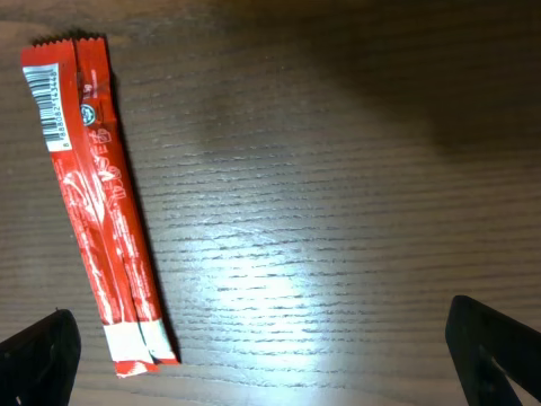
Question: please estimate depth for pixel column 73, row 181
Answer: I'd say 14.5cm.

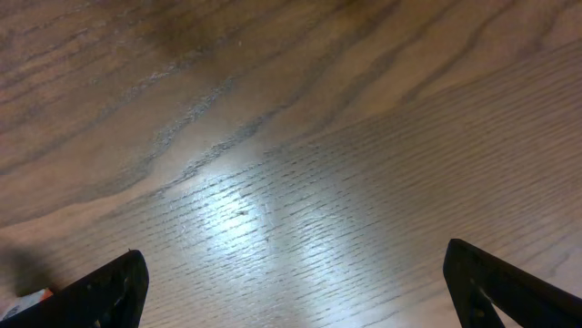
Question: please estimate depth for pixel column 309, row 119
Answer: I'd say 16.0cm.

